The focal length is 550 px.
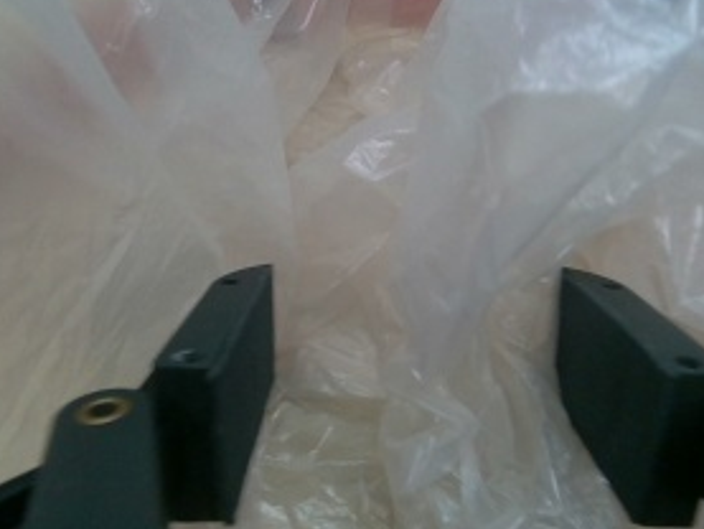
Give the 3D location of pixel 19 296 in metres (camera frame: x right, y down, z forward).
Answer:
(-0.068, 0.006, 0.112)

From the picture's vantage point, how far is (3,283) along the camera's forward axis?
0.411 ft

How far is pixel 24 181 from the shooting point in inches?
5.34

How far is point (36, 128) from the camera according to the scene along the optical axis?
140 millimetres

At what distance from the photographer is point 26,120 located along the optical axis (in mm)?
144

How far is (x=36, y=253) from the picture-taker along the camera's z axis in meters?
0.11

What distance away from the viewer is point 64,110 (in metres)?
0.14

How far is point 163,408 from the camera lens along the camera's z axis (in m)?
0.07

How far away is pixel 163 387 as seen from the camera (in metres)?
0.07

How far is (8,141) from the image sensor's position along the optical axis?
5.74 inches
